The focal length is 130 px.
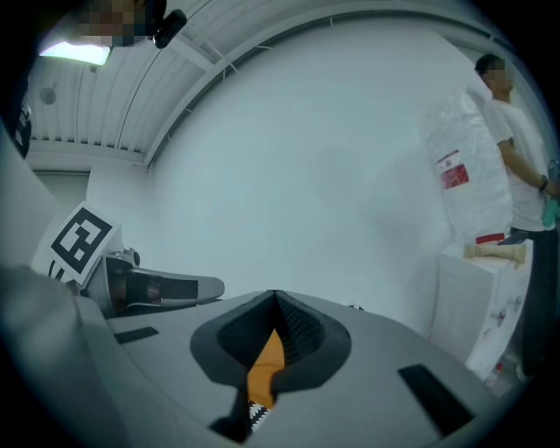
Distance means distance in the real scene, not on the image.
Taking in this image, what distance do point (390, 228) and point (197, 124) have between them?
1.777 m

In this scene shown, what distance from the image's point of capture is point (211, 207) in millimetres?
901

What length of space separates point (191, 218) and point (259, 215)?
734mm

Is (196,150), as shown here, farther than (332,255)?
Yes

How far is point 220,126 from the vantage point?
0.875 metres

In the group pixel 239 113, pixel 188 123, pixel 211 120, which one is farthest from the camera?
pixel 188 123

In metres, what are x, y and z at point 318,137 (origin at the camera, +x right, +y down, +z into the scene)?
(0.190, -0.418, 0.555)

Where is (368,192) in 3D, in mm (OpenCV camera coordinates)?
(363, -133, 469)

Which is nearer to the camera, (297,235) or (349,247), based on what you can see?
(349,247)

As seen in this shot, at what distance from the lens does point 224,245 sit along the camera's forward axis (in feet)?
2.766

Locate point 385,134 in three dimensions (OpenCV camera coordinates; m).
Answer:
(0.460, -0.393, 0.414)

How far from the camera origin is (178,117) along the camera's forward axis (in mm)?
1156

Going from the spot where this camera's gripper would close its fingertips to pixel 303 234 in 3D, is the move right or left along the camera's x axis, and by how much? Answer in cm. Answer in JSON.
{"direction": "right", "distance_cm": 11.7}

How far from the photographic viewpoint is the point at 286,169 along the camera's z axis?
2.086 ft

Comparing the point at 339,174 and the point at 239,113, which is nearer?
the point at 339,174

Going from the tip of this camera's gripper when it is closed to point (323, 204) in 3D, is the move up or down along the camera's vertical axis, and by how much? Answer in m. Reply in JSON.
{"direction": "up", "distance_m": 0.143}

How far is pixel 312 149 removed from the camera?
1.875 ft

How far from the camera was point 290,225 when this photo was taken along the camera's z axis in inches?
24.86

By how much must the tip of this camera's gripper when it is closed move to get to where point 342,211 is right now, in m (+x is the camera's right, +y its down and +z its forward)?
(0.272, -0.110, 0.415)

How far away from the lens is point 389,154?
0.416 m

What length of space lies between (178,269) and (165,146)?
69.30 inches

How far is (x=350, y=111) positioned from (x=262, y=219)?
0.707 metres

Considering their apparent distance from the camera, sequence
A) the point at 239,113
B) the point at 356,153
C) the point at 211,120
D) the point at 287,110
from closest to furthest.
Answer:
1. the point at 356,153
2. the point at 287,110
3. the point at 239,113
4. the point at 211,120

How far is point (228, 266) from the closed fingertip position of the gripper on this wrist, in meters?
0.827

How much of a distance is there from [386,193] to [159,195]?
2.311 metres

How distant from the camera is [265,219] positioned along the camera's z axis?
2.281 ft

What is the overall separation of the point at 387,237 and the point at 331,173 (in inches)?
13.96
